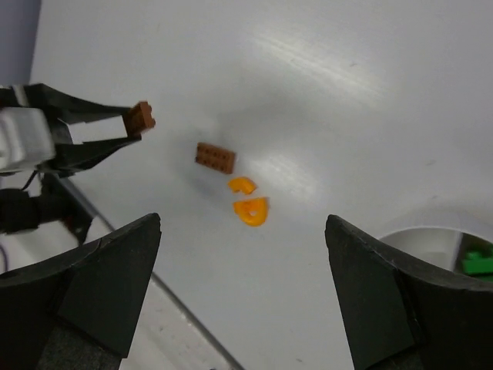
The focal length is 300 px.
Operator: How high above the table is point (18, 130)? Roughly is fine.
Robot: 251 mm
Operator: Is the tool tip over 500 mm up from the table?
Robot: no
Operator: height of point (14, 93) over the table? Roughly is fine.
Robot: 226 mm
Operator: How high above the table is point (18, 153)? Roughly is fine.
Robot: 253 mm
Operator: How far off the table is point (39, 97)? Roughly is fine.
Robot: 211 mm
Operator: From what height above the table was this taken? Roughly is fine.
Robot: 357 mm
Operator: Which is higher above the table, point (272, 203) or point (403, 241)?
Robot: point (403, 241)
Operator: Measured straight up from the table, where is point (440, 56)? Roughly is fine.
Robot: 0 mm
